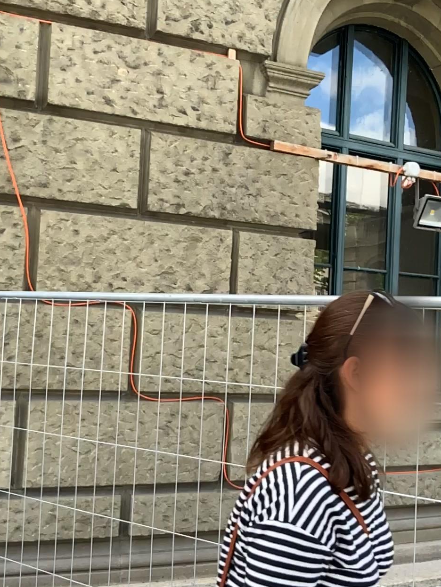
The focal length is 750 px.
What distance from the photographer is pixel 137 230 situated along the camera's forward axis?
13.9 ft

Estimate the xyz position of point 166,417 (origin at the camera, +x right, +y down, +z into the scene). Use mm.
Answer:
(-300, 689, 4189)

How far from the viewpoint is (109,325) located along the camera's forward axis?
13.4ft

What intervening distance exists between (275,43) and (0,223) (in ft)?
6.49

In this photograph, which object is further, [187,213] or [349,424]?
[187,213]

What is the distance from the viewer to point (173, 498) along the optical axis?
417 centimetres

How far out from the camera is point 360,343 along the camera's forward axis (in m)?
1.29

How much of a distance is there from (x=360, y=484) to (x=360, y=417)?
12 centimetres

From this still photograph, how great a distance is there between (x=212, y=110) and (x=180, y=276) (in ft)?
3.26

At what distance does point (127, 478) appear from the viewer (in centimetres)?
414

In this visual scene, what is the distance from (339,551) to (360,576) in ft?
0.31

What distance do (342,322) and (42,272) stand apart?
2.98m

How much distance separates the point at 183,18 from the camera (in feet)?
14.4

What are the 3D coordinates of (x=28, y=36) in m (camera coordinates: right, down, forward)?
(-1.02, -1.37, 4.08)

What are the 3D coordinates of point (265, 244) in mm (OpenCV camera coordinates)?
(269, -294, 4547)

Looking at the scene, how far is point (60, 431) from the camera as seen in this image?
13.2ft

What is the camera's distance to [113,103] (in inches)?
166

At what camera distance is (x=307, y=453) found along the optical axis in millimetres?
1261

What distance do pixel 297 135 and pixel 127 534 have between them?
2.53m
